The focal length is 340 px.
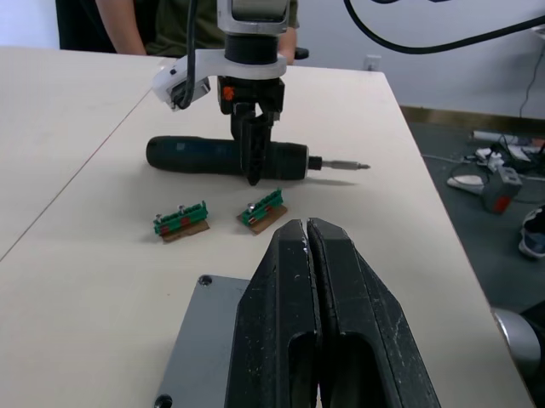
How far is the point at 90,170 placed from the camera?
1.203 feet

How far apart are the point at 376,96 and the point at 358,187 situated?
273 millimetres

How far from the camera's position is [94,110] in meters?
0.48

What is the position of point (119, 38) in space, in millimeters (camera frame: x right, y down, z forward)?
(-396, -428, 850)

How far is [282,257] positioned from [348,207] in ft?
0.89

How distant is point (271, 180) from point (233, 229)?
81mm

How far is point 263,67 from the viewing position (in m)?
0.28

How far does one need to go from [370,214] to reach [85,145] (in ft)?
1.13

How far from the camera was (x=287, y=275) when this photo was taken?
6.7cm

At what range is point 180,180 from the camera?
0.35 m

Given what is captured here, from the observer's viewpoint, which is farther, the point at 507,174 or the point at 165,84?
the point at 507,174

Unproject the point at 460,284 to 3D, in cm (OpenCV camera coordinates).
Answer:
(15.3, 6.6, 26.8)

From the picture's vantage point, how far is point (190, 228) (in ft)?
0.97

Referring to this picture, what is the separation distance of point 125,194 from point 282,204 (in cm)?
15.9

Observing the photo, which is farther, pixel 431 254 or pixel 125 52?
pixel 125 52

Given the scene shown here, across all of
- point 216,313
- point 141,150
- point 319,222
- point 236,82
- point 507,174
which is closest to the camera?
point 319,222

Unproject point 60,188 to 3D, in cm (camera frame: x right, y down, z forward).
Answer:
(-22.0, -1.6, 34.1)

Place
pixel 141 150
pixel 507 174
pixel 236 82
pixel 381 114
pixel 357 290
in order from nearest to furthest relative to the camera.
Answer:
pixel 357 290 → pixel 236 82 → pixel 141 150 → pixel 381 114 → pixel 507 174

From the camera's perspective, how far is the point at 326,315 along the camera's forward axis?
0.06m

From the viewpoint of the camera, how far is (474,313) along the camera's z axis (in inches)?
9.78

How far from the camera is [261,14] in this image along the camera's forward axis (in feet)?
0.84

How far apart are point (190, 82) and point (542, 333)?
0.40 metres
